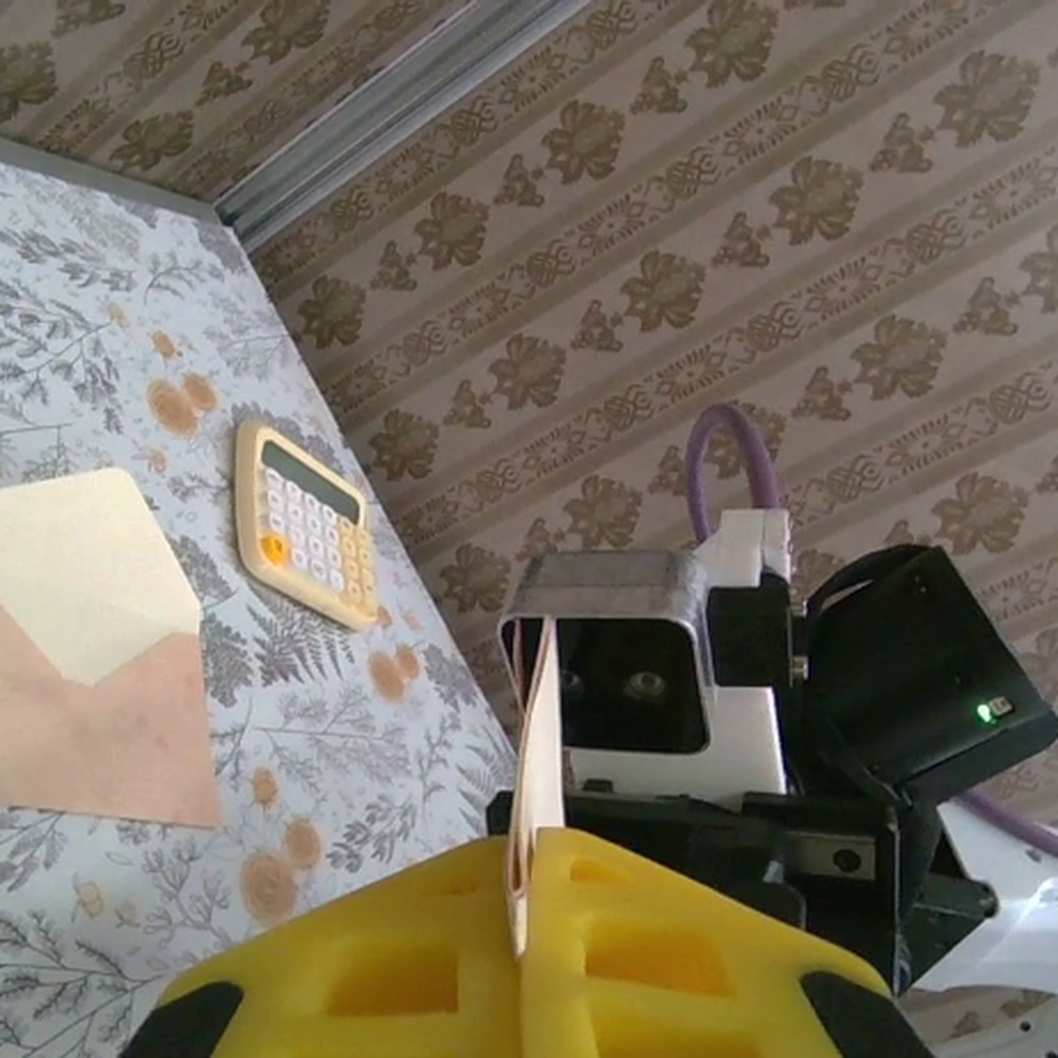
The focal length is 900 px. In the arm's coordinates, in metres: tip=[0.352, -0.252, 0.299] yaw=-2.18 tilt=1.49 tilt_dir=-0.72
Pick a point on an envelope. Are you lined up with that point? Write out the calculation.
Envelope: pixel (49, 674)
Going straight down, the gripper lands: left of the image
Gap right in the image: about 0.033 m
Gap up in the image: about 0.243 m
Image right, in the arm's axes = (cos(yaw), sin(yaw)) = (cos(-2.18), sin(-2.18)) = (-0.572, -0.820)
Image up, in the arm's axes = (-sin(yaw), cos(yaw)) = (0.820, -0.572)
Move = gap right * image right + gap up * image up = 0.033 * (-0.572, -0.820) + 0.243 * (0.820, -0.572) = (0.180, -0.166) m
New position = tip + move = (0.352, -0.252) + (0.180, -0.166) = (0.532, -0.418) m
Length of the move = sqrt(0.180^2 + (-0.166)^2) = 0.245 m
Lined up (within 0.02 m)? 0.245 >= 0.02, so no
